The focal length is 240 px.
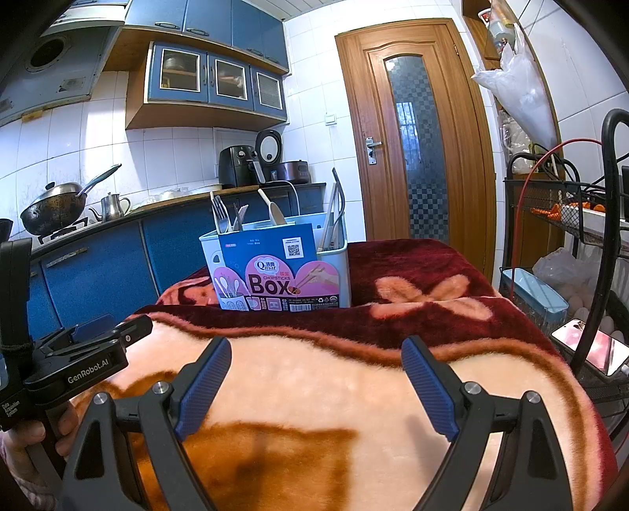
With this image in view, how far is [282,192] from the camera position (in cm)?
124.4

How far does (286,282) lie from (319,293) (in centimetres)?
4.0

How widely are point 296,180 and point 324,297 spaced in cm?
132.1

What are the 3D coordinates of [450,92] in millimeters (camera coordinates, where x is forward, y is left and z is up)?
(951, -798, 1067)

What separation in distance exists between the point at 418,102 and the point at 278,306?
1475 millimetres

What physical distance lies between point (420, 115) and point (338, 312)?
142.4 cm

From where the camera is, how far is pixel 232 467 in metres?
0.10

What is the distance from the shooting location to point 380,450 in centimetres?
10.6

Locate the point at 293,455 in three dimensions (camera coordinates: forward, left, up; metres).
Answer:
(0.112, 0.013, -0.107)

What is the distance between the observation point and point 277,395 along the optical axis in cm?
16.3

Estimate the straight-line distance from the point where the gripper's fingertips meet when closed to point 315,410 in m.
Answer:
0.06

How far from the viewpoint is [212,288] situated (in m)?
0.40

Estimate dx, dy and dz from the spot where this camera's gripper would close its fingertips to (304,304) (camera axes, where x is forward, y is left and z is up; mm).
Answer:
(161, 14, -1)

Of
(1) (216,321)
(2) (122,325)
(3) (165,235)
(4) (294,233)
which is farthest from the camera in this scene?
(3) (165,235)

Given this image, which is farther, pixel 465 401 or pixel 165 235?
pixel 165 235

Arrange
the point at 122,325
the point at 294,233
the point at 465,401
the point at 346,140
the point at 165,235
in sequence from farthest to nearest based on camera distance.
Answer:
the point at 346,140 > the point at 165,235 > the point at 294,233 > the point at 122,325 > the point at 465,401

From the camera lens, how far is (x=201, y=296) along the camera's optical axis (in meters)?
0.39

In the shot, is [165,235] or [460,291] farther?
[165,235]

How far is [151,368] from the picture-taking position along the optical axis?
0.20m

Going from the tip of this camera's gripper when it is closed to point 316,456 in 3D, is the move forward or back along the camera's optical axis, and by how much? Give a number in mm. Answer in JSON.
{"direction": "back", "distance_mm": 20}

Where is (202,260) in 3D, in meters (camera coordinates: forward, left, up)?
(0.854, 0.431, 0.047)

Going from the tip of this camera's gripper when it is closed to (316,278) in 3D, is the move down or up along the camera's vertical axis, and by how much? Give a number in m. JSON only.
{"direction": "up", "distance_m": 0.031}

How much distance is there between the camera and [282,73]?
1.33 metres

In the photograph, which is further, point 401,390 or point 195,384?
point 401,390

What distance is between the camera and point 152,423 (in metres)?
0.05

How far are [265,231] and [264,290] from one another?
0.07 m

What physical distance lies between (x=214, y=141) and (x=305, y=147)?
0.64 metres
